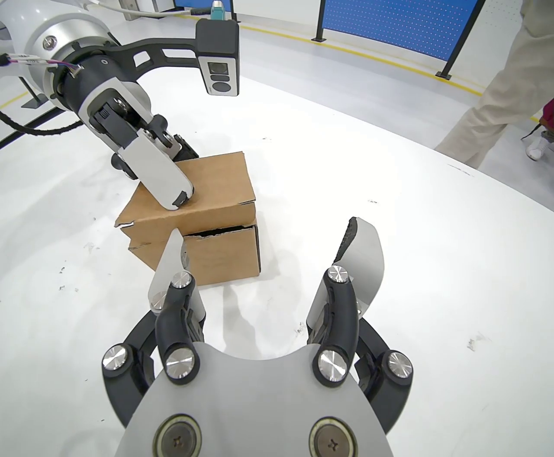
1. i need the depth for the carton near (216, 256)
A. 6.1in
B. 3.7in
A
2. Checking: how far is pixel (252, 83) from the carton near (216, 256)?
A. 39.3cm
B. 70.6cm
A
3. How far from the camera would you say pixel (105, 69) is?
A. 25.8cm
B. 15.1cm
B
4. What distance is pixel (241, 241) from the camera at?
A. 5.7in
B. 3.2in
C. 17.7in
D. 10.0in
A
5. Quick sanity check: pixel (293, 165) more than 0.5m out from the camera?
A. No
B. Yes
A
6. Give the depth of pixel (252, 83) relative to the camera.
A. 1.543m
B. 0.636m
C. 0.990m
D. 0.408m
D
